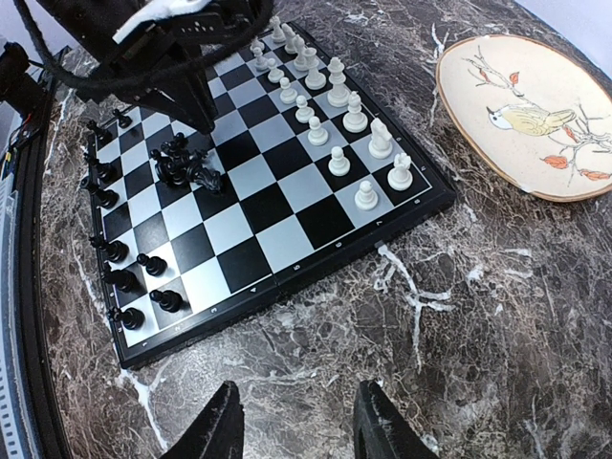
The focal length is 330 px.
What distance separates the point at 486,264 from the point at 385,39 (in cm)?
26.2

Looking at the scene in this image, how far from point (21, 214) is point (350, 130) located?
426 mm

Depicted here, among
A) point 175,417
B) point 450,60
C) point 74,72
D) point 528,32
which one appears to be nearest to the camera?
point 175,417

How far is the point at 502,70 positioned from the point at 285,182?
247mm

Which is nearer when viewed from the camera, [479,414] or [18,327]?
[479,414]

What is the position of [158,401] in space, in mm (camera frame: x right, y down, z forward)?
(-107, 131, 214)

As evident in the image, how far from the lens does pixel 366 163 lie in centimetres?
23.7

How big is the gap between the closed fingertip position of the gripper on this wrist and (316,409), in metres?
0.121

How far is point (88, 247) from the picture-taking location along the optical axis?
0.284 metres

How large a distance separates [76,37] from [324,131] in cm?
20.5

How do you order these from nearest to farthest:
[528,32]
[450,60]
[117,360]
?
[117,360] → [450,60] → [528,32]

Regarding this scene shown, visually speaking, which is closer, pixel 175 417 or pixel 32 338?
pixel 175 417

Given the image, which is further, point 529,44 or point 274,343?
point 529,44

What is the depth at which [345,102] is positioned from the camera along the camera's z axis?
259mm

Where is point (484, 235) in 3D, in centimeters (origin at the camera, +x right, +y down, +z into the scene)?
(13.8, 0.4, 21.5)

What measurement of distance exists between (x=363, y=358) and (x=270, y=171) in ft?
0.502

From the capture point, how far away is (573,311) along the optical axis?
0.582 ft

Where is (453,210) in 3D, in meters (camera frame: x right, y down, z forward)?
(0.117, -0.015, 0.227)

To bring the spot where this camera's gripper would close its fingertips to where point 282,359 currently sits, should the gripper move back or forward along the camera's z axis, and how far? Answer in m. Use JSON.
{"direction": "forward", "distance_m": 0.118}

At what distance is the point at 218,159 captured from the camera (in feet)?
0.877

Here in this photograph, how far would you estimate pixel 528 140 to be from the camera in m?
0.225

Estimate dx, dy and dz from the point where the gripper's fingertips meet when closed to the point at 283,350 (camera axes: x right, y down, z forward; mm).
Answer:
(-10, 30, 120)

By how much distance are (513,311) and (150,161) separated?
32.9cm

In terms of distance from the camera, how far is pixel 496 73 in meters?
0.256

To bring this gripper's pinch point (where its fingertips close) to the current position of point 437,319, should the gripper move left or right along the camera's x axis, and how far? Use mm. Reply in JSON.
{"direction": "right", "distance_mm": 94}

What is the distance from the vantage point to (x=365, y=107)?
259 mm

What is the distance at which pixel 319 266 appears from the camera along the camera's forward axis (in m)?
0.216
